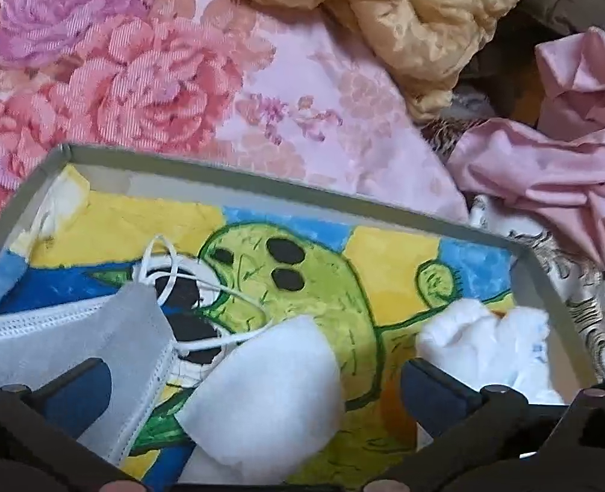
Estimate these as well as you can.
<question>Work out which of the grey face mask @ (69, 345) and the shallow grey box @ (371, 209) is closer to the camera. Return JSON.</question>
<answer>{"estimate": "grey face mask"}</answer>
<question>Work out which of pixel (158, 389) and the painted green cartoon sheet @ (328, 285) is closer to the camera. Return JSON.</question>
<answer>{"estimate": "pixel (158, 389)"}</answer>
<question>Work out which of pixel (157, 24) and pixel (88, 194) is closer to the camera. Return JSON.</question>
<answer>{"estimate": "pixel (88, 194)"}</answer>
